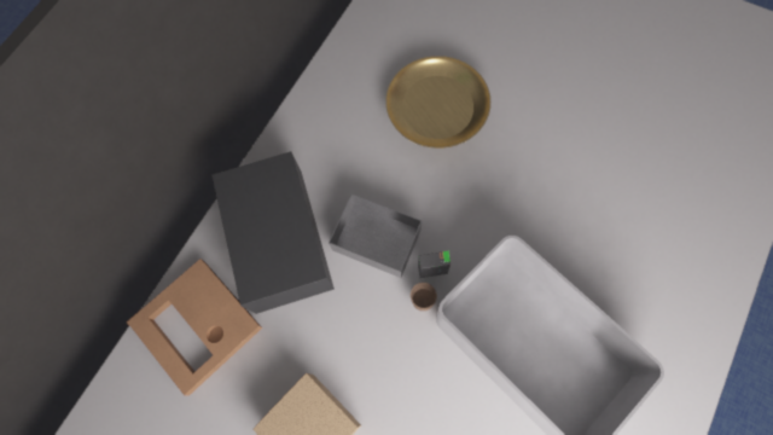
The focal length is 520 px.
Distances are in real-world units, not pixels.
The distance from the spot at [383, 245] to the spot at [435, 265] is 13cm.
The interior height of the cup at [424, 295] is 3cm.
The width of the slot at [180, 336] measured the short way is 4cm.
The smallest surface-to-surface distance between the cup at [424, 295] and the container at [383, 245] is 3cm.
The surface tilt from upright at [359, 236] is 90 degrees.
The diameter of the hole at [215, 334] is 3cm.
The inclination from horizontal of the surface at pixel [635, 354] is 90 degrees.
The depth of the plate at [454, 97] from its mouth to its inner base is 2cm.
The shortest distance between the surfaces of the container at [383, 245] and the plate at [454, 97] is 15cm.
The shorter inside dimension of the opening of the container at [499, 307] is 17cm.
